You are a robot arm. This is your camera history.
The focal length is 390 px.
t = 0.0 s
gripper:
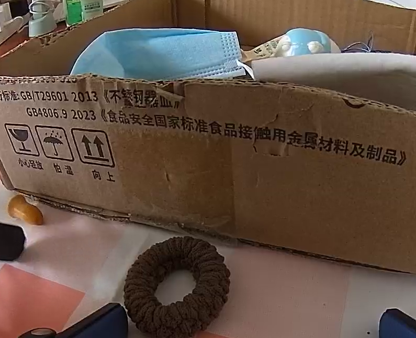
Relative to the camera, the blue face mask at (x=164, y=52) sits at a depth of 24.3 cm.
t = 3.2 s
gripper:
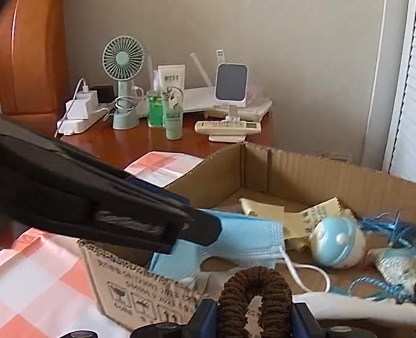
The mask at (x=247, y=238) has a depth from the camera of 32.2 cm.
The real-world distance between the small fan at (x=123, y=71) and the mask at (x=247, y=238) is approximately 64.4 cm.
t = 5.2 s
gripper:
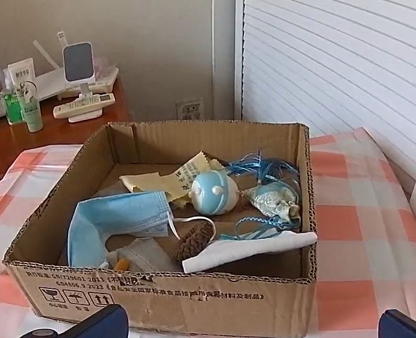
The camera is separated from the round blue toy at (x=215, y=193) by 38.4 cm.
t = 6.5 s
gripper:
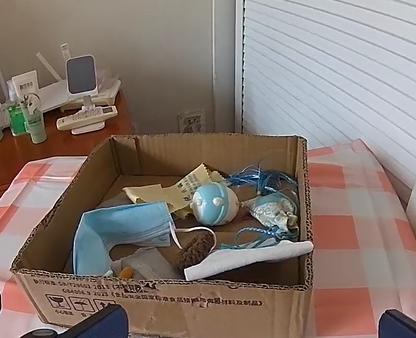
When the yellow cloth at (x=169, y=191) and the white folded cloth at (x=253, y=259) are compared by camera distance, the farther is the yellow cloth.
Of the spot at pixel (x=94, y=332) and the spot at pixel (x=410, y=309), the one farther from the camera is the spot at pixel (x=410, y=309).
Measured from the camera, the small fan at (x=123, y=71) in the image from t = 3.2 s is 85.4 cm away.
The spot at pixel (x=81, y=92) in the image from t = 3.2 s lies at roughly 89.2 cm from the camera.
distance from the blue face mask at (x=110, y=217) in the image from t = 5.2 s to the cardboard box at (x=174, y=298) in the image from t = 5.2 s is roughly 12.5 cm
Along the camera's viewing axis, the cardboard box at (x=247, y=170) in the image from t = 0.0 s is 14.8 cm out.
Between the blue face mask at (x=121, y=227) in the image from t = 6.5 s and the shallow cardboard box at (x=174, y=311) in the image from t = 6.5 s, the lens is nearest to the shallow cardboard box.
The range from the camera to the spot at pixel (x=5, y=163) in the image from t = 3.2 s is 11.0 cm.
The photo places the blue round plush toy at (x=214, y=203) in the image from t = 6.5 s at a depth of 39.6 cm.
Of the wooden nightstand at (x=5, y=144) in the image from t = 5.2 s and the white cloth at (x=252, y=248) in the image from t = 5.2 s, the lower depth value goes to the white cloth.
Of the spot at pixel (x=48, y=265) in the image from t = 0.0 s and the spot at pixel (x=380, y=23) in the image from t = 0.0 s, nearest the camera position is the spot at pixel (x=48, y=265) in the image from t = 0.0 s.
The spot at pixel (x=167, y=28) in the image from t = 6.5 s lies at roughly 102.3 cm from the camera.
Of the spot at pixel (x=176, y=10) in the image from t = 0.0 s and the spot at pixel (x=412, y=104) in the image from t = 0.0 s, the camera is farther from the spot at pixel (x=176, y=10) in the image from t = 0.0 s.
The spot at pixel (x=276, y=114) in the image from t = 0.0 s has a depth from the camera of 12.9 cm.
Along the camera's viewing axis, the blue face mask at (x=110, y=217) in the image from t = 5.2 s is 36.8 cm out.
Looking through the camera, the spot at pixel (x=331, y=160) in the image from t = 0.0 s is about 13.1 cm away.
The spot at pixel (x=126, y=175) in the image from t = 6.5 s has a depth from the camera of 52.7 cm.
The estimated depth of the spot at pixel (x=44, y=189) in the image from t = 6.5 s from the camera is 53.6 cm.
